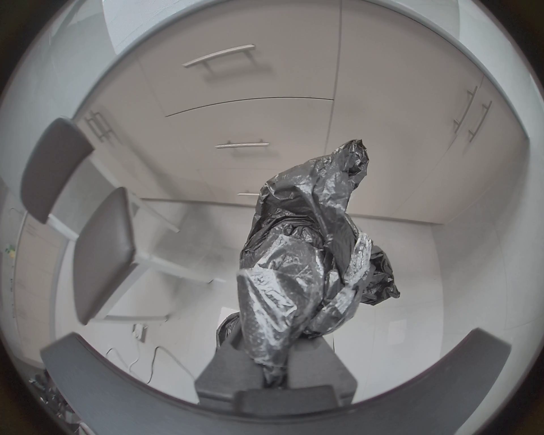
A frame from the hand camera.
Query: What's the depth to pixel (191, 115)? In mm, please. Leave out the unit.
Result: 304
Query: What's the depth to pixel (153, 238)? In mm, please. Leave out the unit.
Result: 753
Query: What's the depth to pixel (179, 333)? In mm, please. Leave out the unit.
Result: 489
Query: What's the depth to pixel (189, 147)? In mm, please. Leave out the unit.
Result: 399
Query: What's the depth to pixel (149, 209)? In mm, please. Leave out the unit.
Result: 575
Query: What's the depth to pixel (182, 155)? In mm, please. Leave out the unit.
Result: 433
